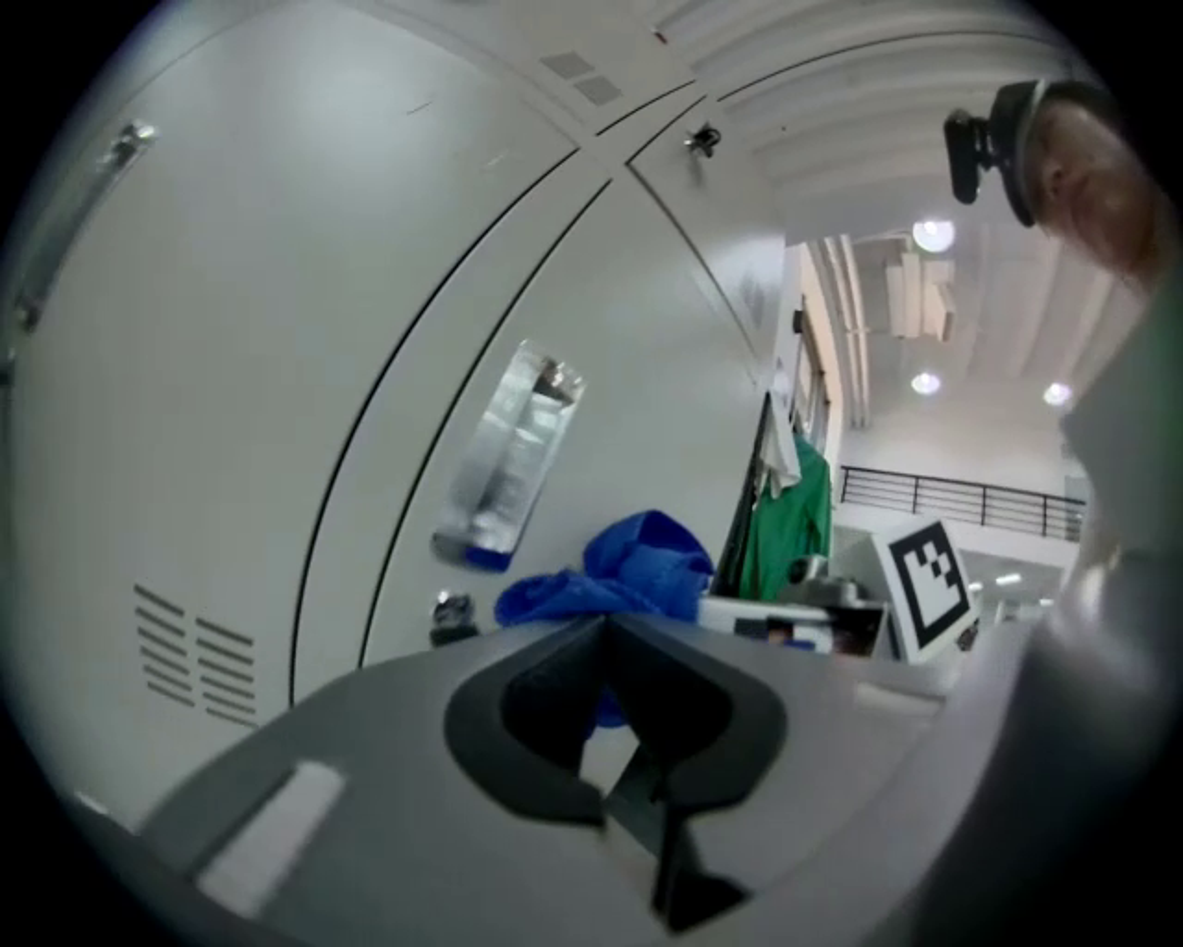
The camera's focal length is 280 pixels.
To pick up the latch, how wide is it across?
Around 4.1 centimetres across.
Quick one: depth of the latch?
It's about 13.1 centimetres away.
